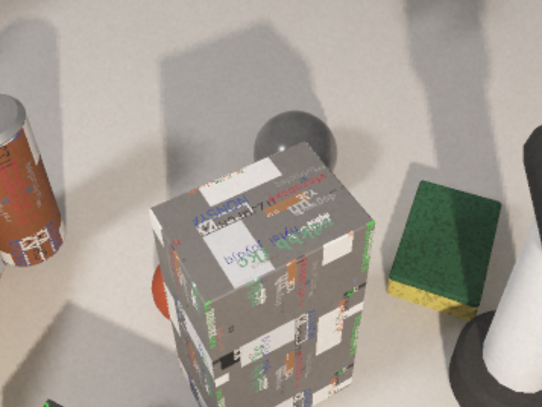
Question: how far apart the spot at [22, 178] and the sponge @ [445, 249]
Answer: 29.3cm

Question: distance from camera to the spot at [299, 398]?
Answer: 45.3cm

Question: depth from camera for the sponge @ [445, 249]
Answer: 51.7cm

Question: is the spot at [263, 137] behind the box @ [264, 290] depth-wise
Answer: Yes

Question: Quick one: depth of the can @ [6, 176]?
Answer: 45.8cm

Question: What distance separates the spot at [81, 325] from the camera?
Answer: 50.7cm

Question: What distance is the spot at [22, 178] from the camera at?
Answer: 46.8cm

